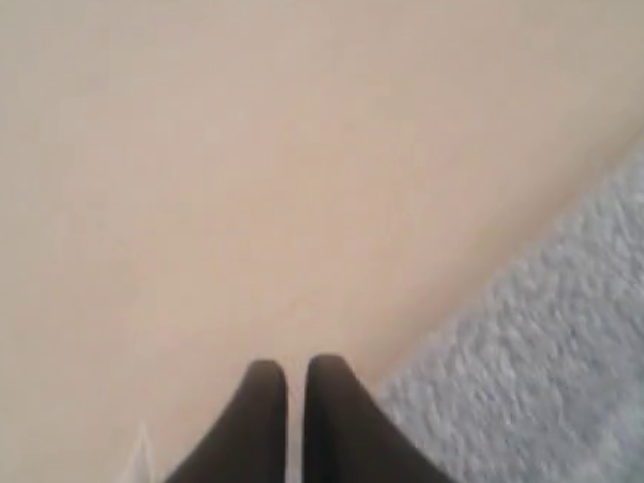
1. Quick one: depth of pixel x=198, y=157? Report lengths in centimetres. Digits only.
20.7
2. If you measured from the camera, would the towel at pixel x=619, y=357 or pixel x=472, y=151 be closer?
towel at pixel x=619, y=357
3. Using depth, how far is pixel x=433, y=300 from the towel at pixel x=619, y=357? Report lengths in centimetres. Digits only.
4.1
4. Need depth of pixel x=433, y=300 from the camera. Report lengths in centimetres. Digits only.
17.2
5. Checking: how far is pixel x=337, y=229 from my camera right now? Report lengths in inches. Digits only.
7.3
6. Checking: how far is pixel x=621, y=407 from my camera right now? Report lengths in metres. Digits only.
0.151
